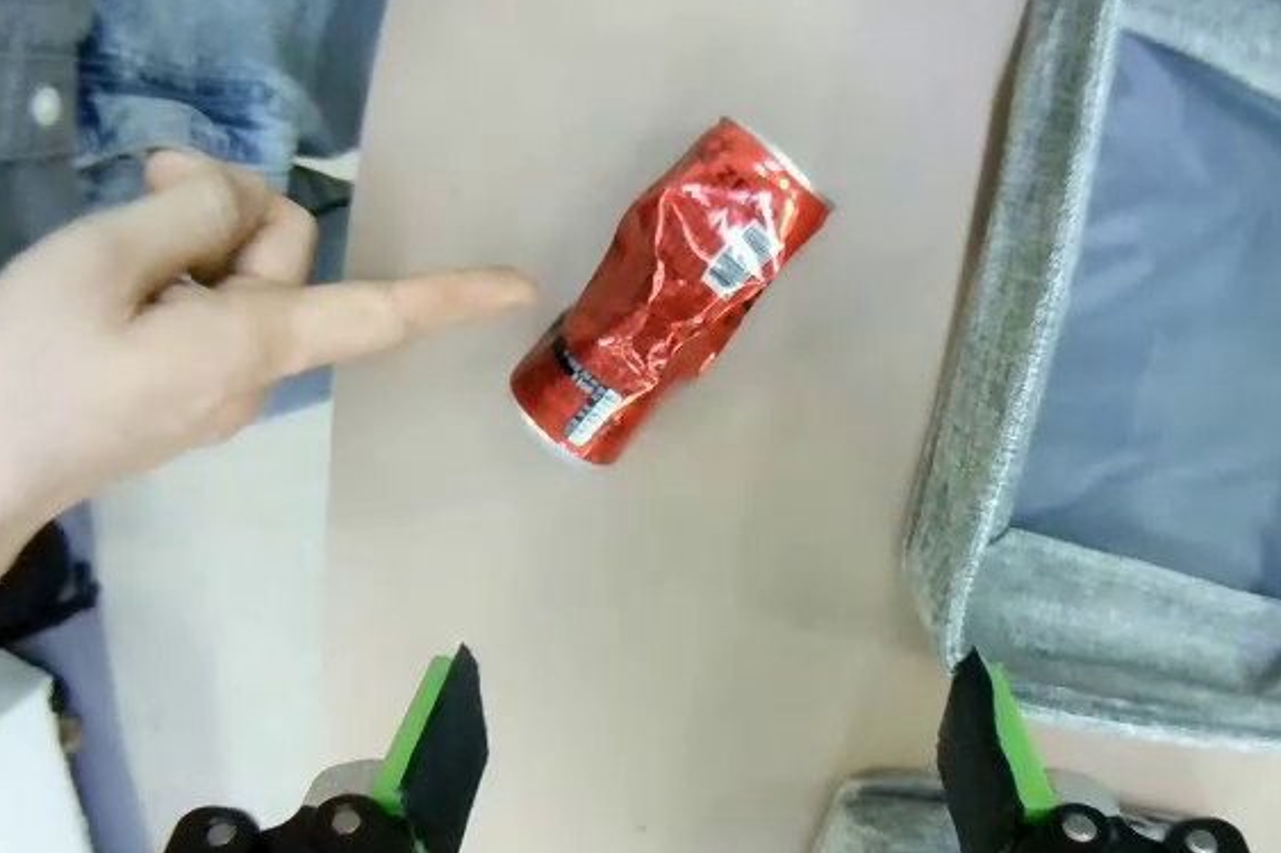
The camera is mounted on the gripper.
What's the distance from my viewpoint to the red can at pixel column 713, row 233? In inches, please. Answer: 10.1 in
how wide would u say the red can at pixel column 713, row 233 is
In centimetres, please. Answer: 5.2 cm
